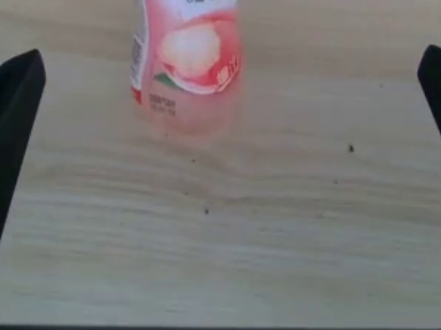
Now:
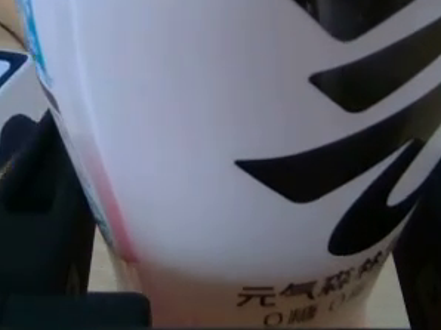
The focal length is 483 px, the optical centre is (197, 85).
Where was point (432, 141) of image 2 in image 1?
on the gripper
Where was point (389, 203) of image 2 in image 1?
on the gripper
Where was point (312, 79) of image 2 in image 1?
moved
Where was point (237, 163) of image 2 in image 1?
moved
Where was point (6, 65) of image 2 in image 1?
out of view
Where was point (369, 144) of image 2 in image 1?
on the gripper
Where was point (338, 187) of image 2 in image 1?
on the gripper
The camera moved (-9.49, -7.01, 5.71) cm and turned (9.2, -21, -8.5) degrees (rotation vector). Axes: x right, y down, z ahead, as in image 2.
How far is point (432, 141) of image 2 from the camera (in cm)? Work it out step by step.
In image 1: it moves with the camera, so can't triangulate
Estimated depth ≈ 7.0 cm
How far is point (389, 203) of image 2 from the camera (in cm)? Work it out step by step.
In image 1: it moves with the camera, so can't triangulate
Estimated depth ≈ 7.3 cm
